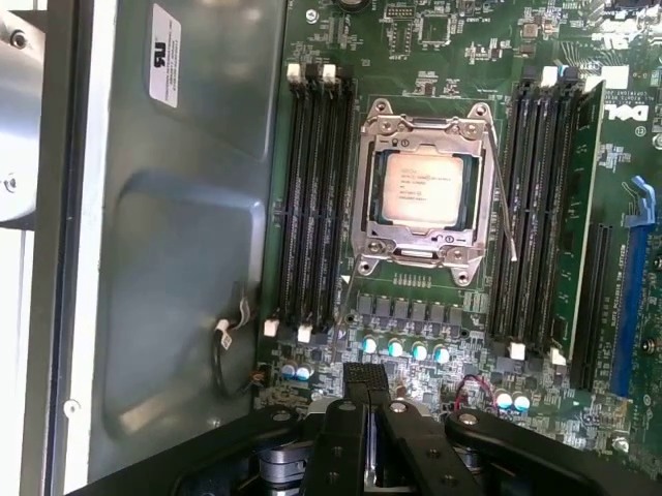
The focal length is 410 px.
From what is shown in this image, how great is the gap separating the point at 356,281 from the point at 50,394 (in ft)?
0.539

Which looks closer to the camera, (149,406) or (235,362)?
(149,406)

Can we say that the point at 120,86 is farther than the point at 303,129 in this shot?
No

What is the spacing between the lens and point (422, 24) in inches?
9.12

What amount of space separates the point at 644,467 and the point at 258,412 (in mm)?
217

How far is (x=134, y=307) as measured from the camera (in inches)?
5.60

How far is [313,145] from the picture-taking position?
0.242m

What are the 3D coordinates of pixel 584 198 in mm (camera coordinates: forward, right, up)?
(195, 122, 26)

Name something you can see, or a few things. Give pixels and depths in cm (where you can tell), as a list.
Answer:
- thin wire locking lever (504, 196)
- cpu cover (367, 186): 23.8 cm
- green motherboard (433, 41): 23.1 cm

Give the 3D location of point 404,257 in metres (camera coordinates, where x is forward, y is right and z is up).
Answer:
(0.235, 0.042, -0.003)

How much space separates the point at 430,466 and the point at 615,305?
19.0cm

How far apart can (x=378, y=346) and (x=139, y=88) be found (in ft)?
0.589

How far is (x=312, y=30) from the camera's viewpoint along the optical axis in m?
0.243

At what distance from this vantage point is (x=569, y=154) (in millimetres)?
215

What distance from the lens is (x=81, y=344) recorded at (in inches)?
4.21

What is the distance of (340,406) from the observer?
11.8 centimetres

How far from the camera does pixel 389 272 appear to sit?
239mm

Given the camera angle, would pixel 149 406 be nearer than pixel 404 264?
Yes
